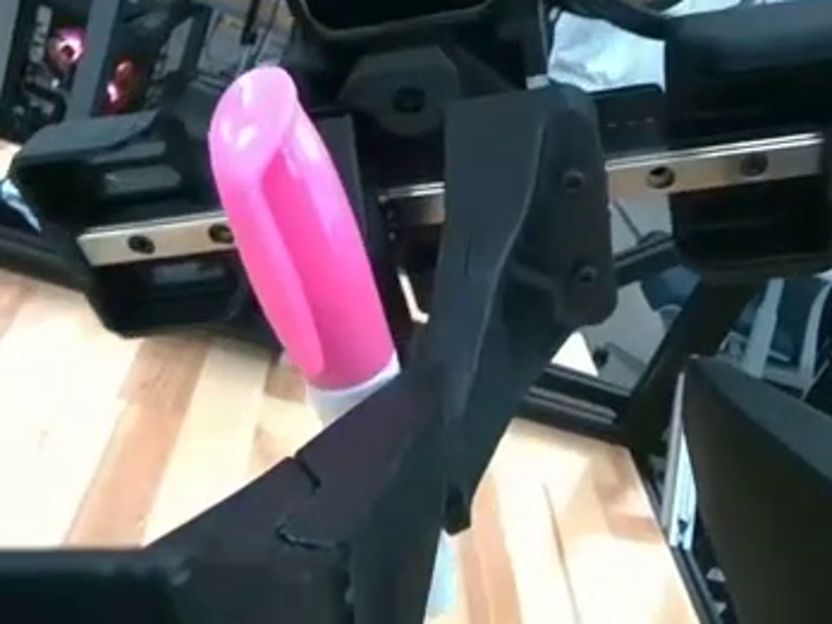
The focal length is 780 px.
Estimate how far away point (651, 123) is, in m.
0.174
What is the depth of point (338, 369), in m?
0.093
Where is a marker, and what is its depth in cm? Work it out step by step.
Position in the image: (283, 194)
Endpoints: (242, 264), (354, 222)
Size in pixels = √((354 - 242)² + (264 - 222)²) = 120 px
Actual size ≈ 1.3 cm
Depth = focal length × actual size / size in pixels = 780 × 1.3 / 120 = 8.4 cm
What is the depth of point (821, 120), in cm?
16.5
